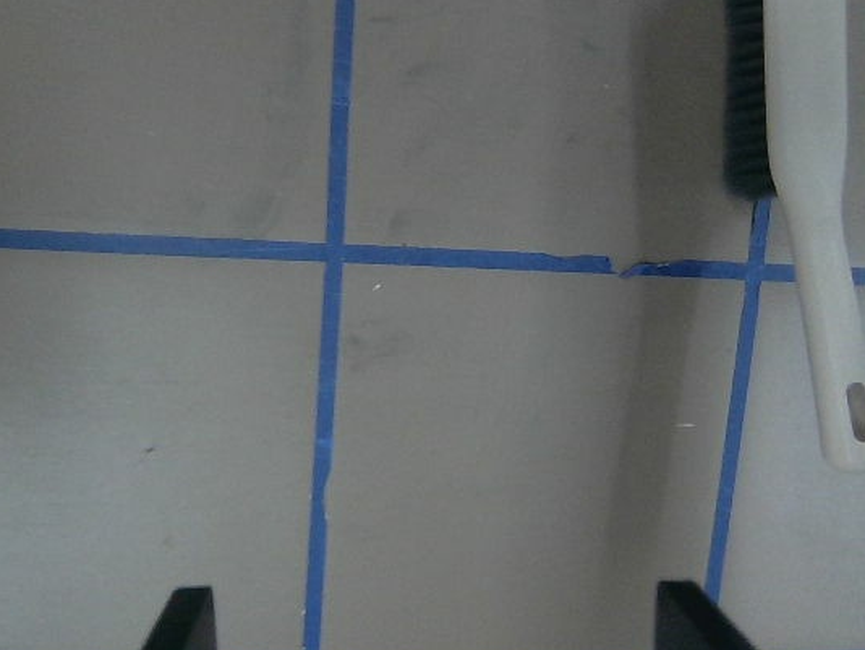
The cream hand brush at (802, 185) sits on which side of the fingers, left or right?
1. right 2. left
1
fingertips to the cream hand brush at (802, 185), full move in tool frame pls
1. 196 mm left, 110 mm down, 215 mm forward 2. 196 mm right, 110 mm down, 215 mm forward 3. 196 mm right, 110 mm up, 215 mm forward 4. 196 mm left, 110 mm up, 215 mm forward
3
